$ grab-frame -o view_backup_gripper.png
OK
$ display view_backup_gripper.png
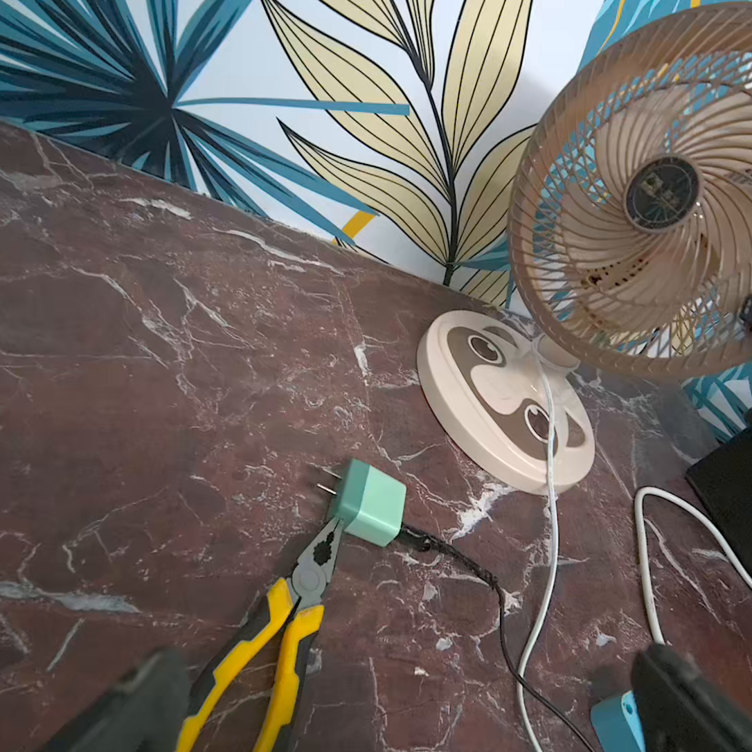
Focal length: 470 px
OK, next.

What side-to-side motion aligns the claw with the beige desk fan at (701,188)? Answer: right by 221 mm
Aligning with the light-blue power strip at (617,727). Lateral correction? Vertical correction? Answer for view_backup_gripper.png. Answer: right by 140 mm and down by 234 mm
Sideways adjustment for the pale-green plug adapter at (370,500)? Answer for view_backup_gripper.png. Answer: left by 25 mm
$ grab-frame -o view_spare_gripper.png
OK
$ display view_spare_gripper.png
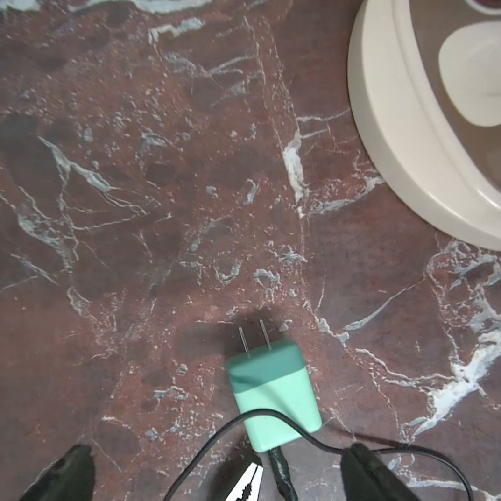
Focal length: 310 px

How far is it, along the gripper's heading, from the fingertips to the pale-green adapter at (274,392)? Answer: around 61 mm
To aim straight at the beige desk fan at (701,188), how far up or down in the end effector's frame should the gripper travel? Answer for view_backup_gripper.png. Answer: up by 63 mm
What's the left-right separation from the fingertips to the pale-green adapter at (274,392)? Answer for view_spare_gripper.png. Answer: right by 30 mm
